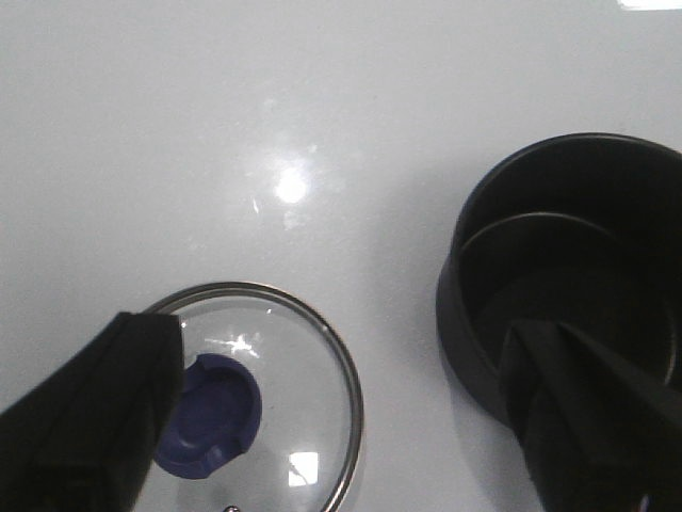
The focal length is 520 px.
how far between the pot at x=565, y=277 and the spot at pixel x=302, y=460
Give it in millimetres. 209mm
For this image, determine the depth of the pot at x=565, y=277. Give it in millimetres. 356mm
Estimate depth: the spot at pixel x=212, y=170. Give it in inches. 15.4in
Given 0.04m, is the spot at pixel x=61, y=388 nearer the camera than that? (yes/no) No
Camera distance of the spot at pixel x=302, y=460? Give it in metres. 0.315m
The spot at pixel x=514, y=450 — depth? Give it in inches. 12.4in
